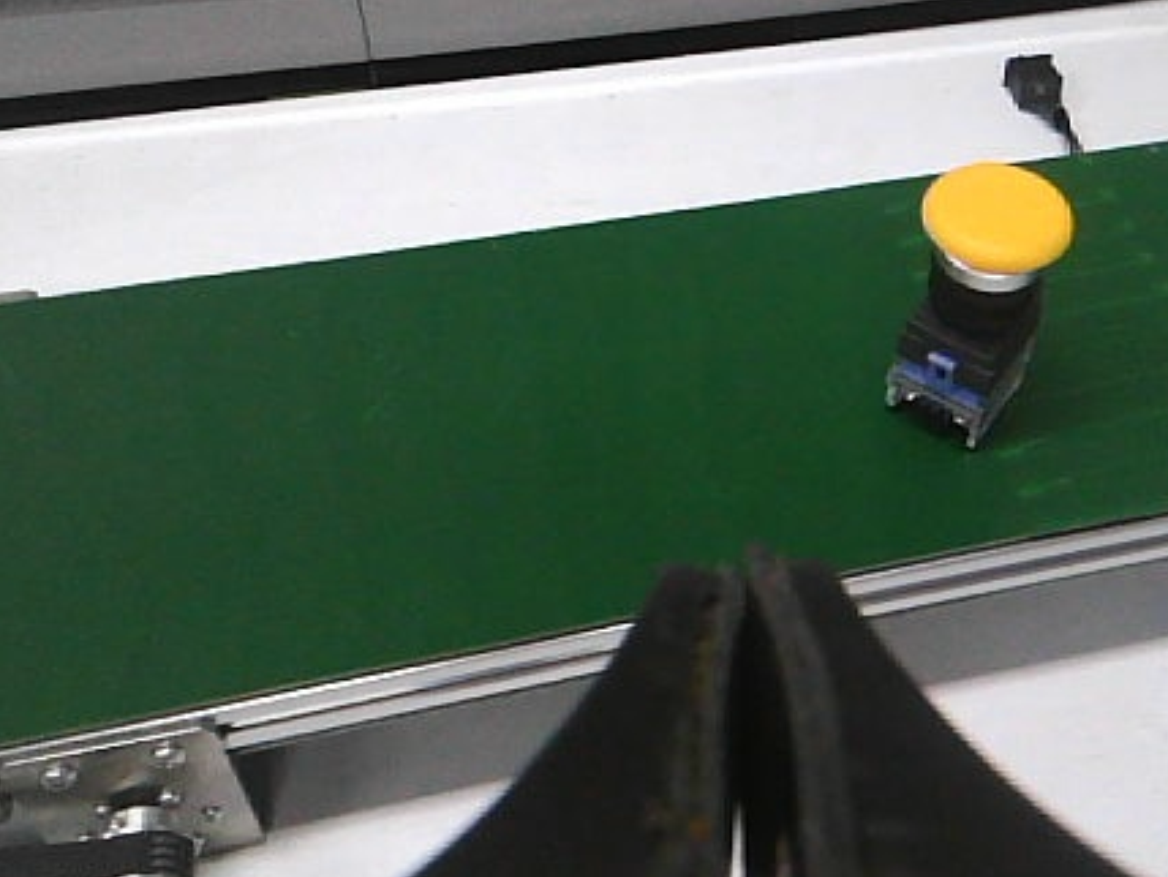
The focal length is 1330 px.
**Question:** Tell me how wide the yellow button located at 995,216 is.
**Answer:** 1.4 inches

